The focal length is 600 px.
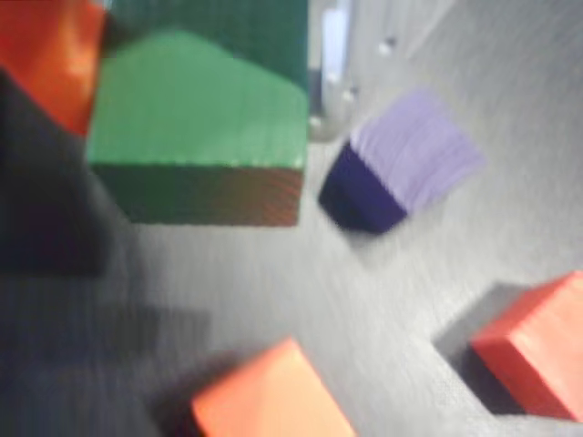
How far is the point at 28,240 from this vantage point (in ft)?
0.44

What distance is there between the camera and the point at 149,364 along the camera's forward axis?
0.424 ft

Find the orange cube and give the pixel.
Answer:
(269, 396)

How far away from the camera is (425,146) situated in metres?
0.13

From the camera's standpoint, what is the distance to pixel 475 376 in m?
0.13

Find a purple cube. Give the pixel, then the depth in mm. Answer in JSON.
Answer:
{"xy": [409, 160], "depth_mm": 125}

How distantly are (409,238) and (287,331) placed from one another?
0.04 meters

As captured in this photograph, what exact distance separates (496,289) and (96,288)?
93 mm

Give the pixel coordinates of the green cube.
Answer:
[196, 128]

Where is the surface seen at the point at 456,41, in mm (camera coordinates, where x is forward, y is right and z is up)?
(158, 39, 47)

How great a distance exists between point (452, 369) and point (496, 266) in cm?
2.7

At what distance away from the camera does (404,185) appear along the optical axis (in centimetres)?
12.4

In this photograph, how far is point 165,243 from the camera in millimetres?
139

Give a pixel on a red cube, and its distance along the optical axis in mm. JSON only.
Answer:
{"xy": [536, 341], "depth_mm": 117}

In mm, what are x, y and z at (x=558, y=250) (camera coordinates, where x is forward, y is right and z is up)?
(145, 61, -9)

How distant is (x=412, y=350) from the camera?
13.6 centimetres

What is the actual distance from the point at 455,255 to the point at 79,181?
92 mm

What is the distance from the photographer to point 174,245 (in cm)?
13.9
